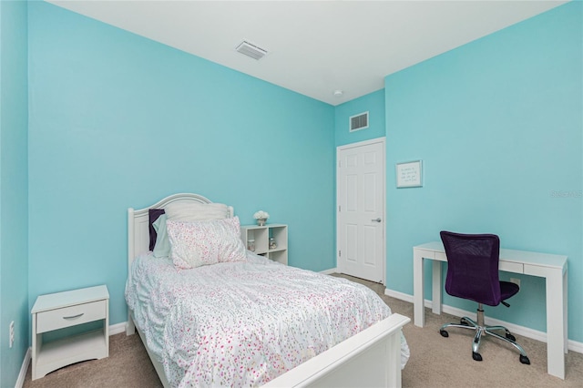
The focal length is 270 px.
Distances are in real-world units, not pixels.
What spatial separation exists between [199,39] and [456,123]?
281cm

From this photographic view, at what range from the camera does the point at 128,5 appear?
88.5 inches

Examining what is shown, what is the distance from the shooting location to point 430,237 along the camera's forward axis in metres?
3.10

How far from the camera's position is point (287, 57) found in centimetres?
306

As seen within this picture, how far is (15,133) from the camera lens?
71.4 inches

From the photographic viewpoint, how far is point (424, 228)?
3148 millimetres

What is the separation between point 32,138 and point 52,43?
81cm

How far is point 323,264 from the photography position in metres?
4.32

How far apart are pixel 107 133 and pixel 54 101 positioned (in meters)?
0.42

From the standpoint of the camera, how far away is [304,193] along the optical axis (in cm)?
411

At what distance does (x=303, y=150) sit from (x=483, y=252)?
2642 millimetres

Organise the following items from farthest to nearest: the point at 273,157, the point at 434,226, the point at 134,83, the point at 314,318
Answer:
the point at 273,157 → the point at 434,226 → the point at 134,83 → the point at 314,318

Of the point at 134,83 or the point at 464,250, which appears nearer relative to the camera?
the point at 464,250

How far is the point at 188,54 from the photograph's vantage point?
116 inches

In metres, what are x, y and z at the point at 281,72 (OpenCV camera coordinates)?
(-0.13, -1.53, 3.41)

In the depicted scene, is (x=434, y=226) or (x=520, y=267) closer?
(x=520, y=267)

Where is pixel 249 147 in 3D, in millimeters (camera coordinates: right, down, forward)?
(-542, -600, 3471)

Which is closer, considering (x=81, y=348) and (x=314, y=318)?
(x=314, y=318)

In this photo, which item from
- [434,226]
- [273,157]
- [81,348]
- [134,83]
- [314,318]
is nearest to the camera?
[314,318]

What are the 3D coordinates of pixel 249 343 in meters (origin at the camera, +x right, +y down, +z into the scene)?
(-0.17, 0.61, 1.10)

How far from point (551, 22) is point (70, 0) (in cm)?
400

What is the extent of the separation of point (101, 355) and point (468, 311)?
3.34 metres

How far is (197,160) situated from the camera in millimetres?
2994
